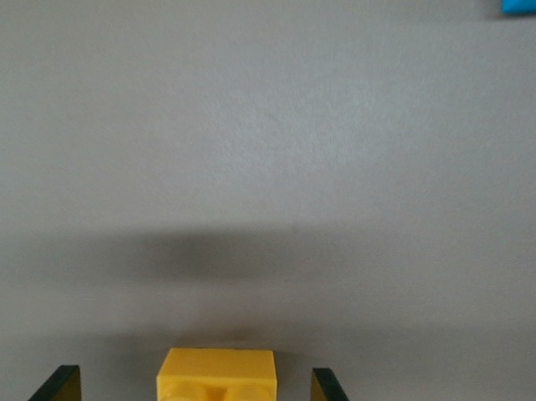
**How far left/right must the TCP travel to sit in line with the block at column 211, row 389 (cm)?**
0.5 centimetres to the right to line up with the block at column 211, row 389.

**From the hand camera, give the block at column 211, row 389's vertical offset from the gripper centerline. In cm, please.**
It's 2.4 centimetres down.

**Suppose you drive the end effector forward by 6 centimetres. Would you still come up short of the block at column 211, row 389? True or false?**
False

